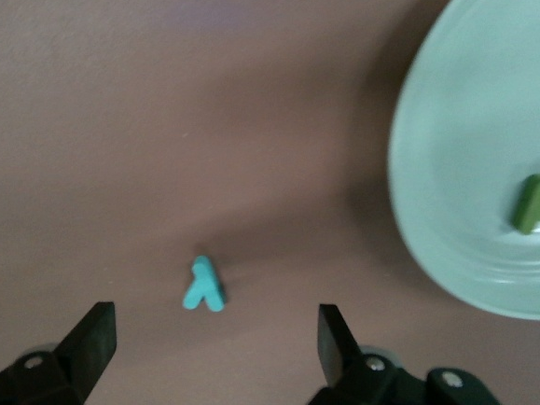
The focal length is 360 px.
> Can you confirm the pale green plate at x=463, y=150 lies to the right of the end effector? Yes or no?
Yes.
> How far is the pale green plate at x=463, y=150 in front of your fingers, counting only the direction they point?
23 millimeters.
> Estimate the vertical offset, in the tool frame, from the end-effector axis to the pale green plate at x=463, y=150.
Up: 73 millimeters.
